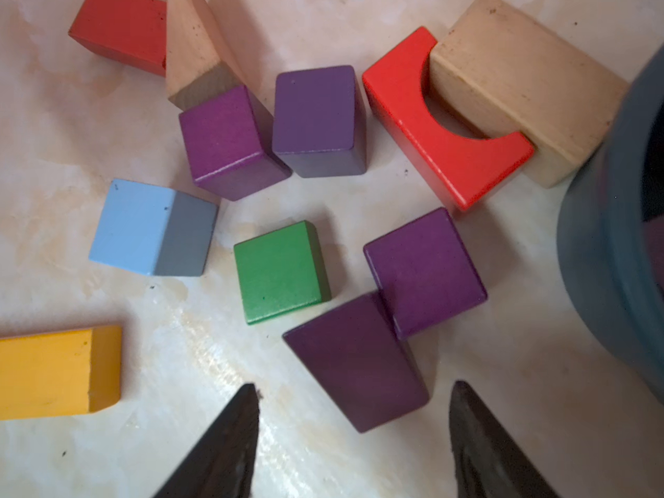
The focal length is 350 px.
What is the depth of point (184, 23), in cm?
14.3
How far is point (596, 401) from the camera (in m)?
0.118
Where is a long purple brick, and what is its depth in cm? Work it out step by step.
Pixel: (345, 346)
Edge pixels: (321, 385), (405, 343)
Size in the image = sqrt((405 - 321)^2 + (385 - 343)^2) = 94 px
Actual size: about 2.9 cm
Distance from the camera = focal length * actual size / size in the image = 350 * 2.9 / 94 = 10.8 cm
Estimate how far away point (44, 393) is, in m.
0.138
